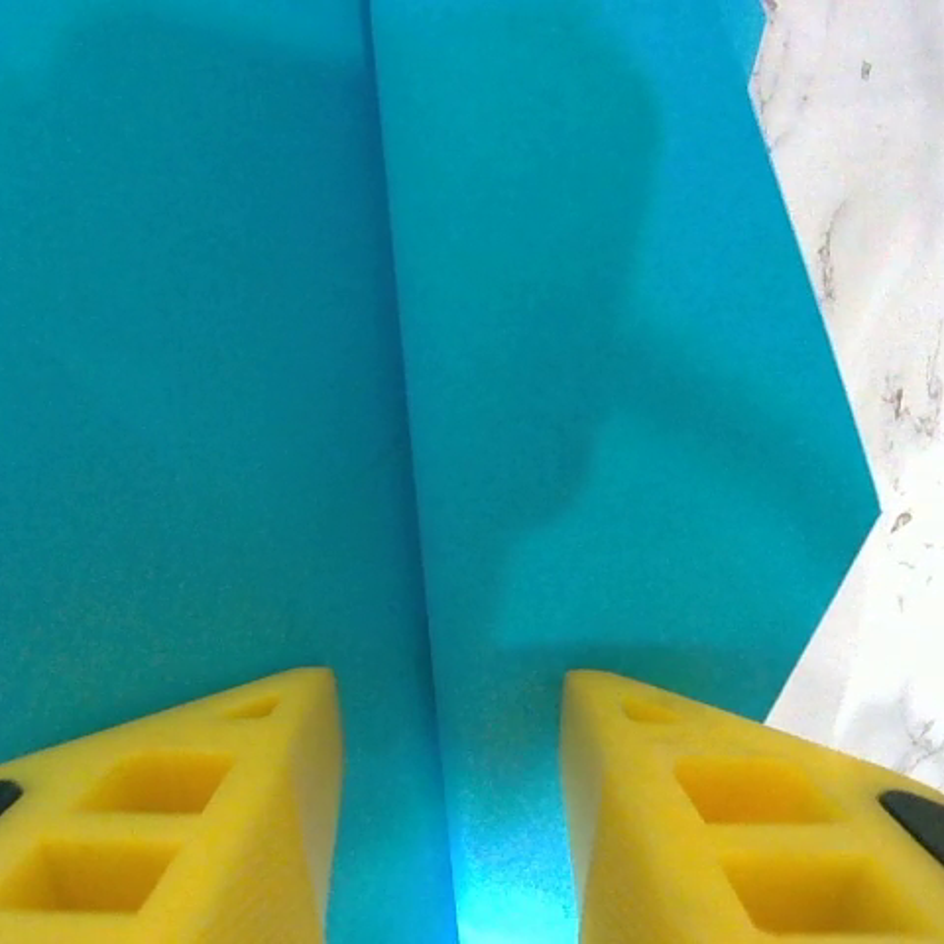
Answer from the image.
How far away does the thin turquoise paper at (166, 512) sit from the point where this was shot? Answer: Approx. 76 mm
I want to point straight at the thin turquoise paper at (166, 512). In my camera view, up or down? Answer: Up
From the wrist camera, does the thin turquoise paper at (166, 512) show up left or right of the gripper? Answer: Left
